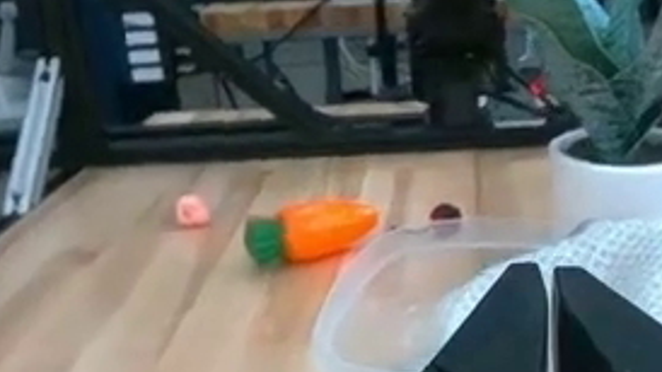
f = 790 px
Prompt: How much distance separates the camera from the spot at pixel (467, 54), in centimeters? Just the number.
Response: 72.7

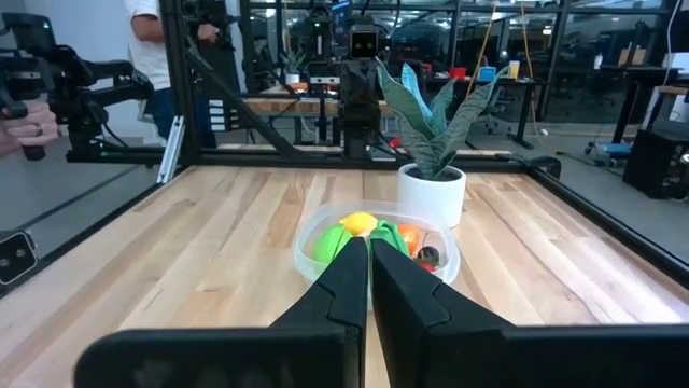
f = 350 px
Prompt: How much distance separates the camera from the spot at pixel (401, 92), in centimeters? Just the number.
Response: 45.1

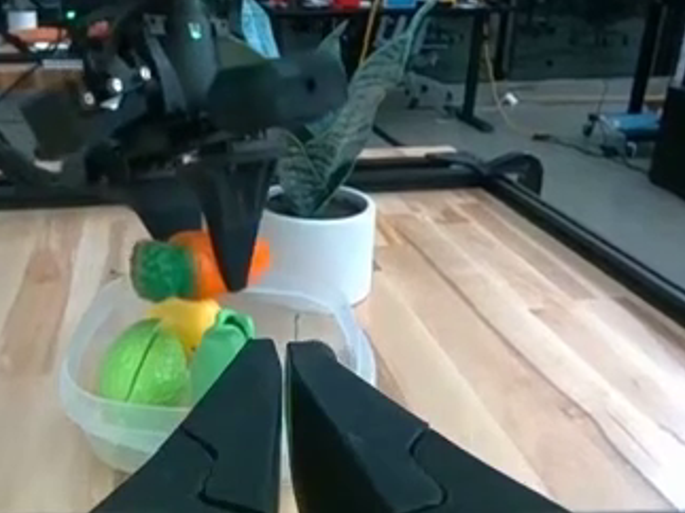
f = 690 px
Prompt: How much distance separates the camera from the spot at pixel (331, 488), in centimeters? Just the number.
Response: 8.2

